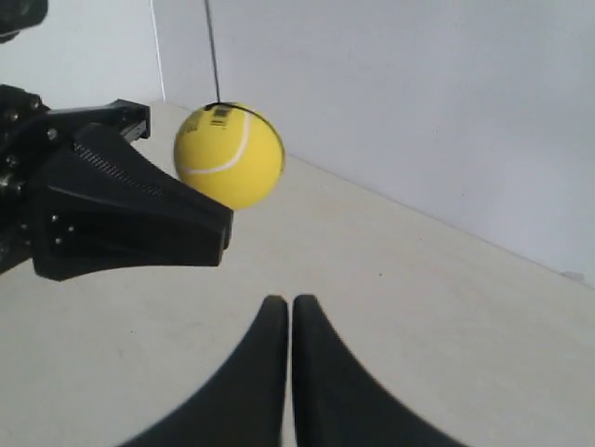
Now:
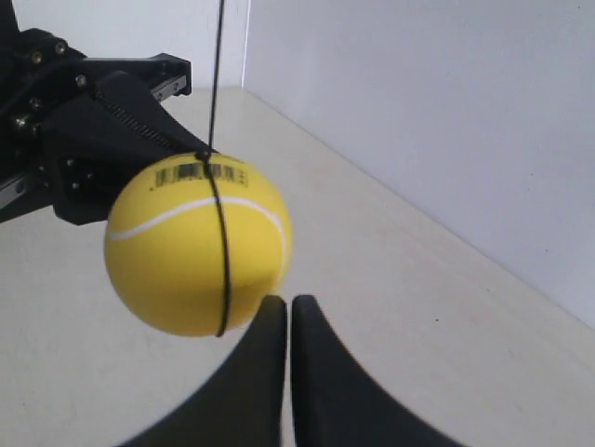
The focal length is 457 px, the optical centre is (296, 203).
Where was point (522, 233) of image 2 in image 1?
[441, 185]
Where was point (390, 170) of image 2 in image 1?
[319, 154]
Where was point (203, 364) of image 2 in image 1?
[177, 364]
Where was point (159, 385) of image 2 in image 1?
[139, 391]
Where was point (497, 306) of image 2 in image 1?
[431, 254]
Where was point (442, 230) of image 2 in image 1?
[375, 198]
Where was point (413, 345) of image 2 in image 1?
[364, 303]
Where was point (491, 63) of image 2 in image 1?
[384, 41]
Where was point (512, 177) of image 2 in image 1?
[422, 138]
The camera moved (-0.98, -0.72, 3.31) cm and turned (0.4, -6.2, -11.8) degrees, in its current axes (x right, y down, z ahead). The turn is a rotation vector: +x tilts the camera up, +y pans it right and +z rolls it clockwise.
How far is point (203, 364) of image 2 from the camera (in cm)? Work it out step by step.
Same point in image 1: (177, 364)
Lens distortion: small
Corrected for the turn = (177, 364) rotated by (-0.4, 6.2, 11.8) degrees = (198, 341)
Shift in y = 341 − 364 = -23 px
Pixels from centre = 341 − 203 = 138 px
Depth = (focal length × move down − pixels from centre × move ahead) / shift = (457 × (-0.72) − 138 × 3.31) / (-23) = (-329.04 − 456.78) / (-23) = -785.82 / (-23) = 34.2 cm
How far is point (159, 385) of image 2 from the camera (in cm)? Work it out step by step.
Same point in image 1: (139, 391)
Lens distortion: small
Corrected for the turn = (139, 391) rotated by (-0.4, 6.2, 11.8) degrees = (158, 358)
Shift in y = 358 − 385 = -27 px
Pixels from centre = 358 − 203 = 155 px
Depth = (focal length × move down − pixels from centre × move ahead) / shift = (457 × (-0.72) − 155 × 3.31) / (-27) = (-329.04 − 513.05) / (-27) = -842.09 / (-27) = 31.2 cm
